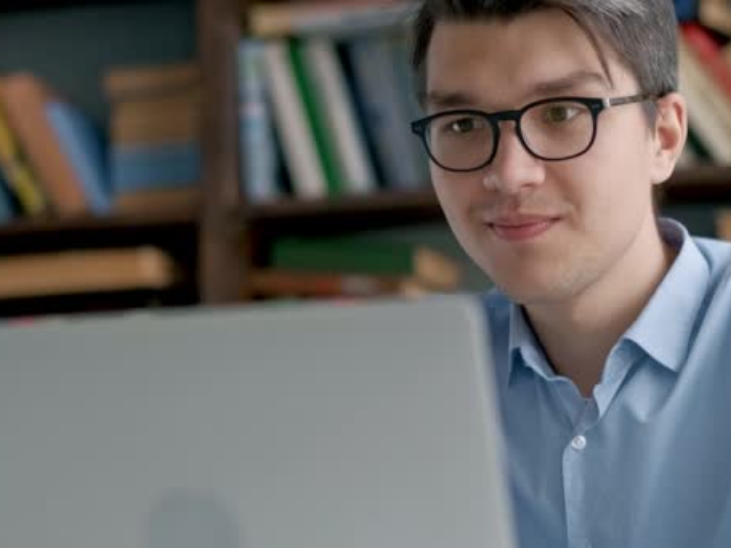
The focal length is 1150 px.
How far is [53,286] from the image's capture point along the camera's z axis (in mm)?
2222

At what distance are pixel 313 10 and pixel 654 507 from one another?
1290 mm

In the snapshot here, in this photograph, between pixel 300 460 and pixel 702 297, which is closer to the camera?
pixel 300 460

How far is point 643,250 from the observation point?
1.29 meters

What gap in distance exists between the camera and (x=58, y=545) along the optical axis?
0.67 metres

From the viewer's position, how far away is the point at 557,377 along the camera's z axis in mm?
1272

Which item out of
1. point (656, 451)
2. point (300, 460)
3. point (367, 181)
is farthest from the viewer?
point (367, 181)

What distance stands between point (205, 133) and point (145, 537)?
1.59 m

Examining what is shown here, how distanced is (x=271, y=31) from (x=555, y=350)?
109cm

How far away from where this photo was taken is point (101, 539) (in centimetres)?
66

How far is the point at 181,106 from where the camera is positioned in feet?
7.60

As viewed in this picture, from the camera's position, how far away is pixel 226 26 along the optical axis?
2221 mm

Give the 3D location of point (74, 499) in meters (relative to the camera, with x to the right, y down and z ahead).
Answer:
(-0.17, 0.13, 0.67)

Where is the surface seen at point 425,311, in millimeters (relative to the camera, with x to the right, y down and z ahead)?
(32, 20, 615)

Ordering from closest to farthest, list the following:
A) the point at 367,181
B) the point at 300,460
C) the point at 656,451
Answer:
the point at 300,460
the point at 656,451
the point at 367,181

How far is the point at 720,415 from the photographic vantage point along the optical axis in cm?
118

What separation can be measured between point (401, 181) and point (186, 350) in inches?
60.3

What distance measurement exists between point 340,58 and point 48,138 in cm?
60

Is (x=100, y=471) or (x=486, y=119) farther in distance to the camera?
(x=486, y=119)

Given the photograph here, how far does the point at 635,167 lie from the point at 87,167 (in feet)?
4.42

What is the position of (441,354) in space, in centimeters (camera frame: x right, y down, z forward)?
(4, 4, 62)

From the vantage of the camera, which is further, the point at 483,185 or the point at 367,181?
the point at 367,181

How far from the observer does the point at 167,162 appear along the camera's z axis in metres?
2.29
